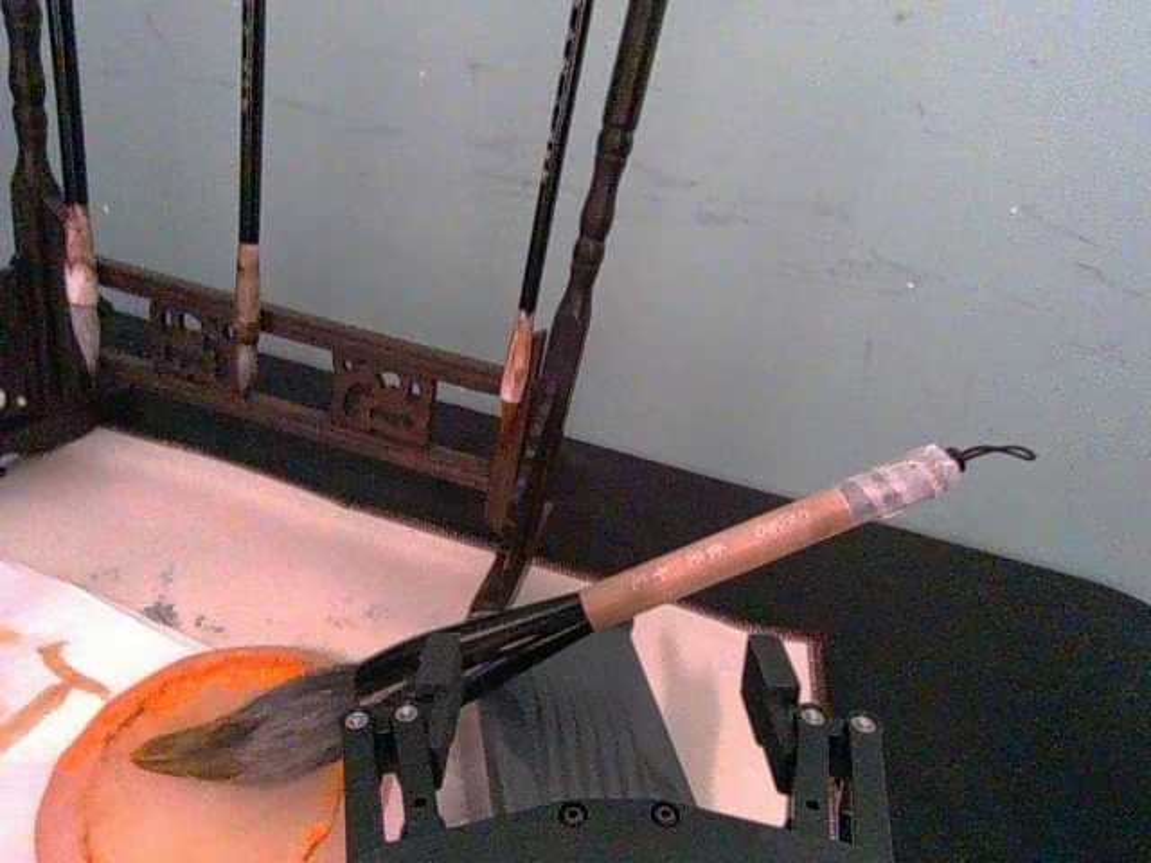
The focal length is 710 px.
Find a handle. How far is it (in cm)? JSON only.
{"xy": [873, 495], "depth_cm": 19.9}
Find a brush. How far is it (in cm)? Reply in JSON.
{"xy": [281, 736], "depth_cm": 19.1}
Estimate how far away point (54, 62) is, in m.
0.27
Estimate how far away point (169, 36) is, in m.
0.45
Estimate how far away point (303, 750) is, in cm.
19.2
